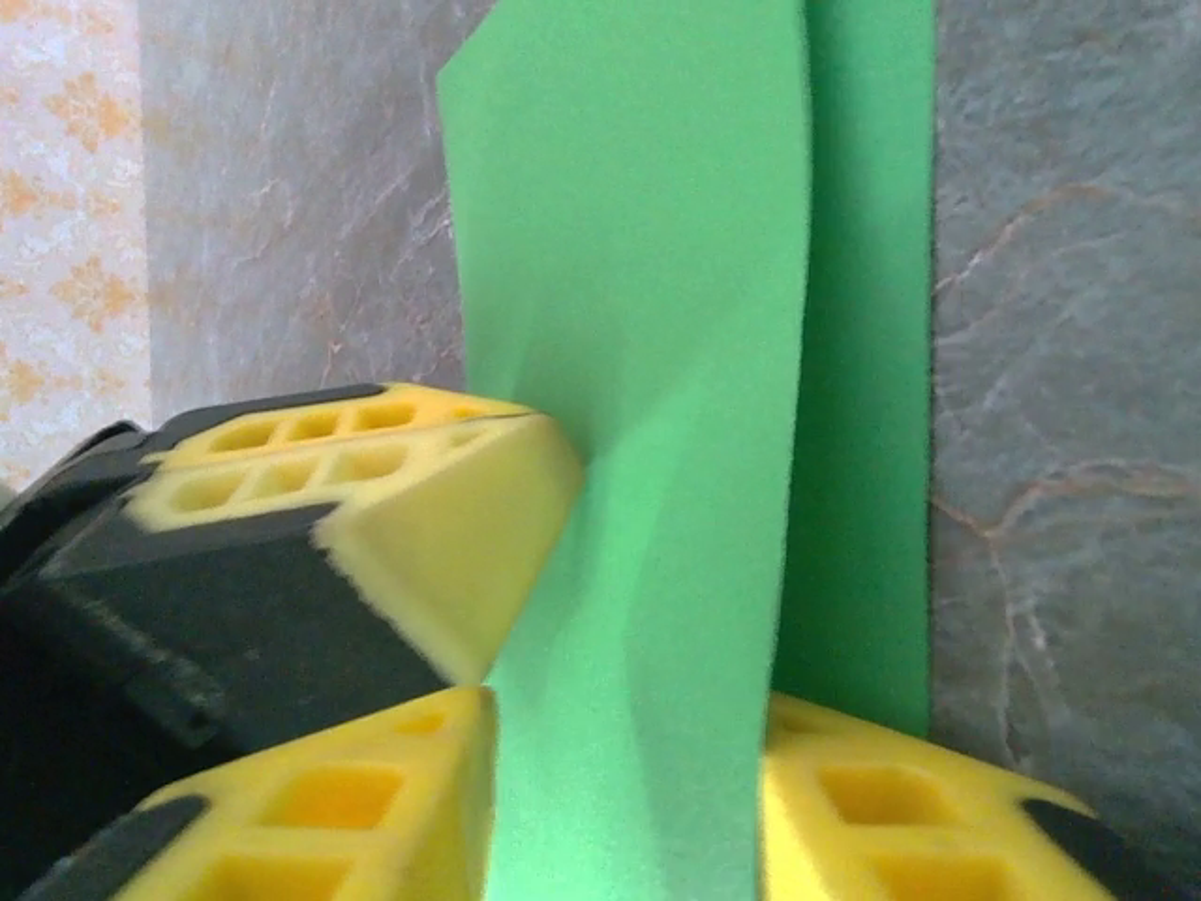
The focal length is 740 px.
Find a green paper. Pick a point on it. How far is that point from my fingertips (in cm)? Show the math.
Where the fingertips would meet: at (611, 720), depth ≈ 9.3 cm
Green paper: at (852, 652), depth ≈ 8.7 cm
Ahead = object depth - fingertip depth = 8.7 - 9.3 = -0.6 cm
Right of the fingertips ≈ 2.9 cm
Down from the fingertips ≈ -1.1 cm
Total distance = √(ahead² + right² + down²) = √((-0.6)² + 2.9² + (-1.1)²) = 3.2 cm
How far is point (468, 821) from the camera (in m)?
0.09
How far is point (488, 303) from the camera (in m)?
0.15
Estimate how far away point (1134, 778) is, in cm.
6.6
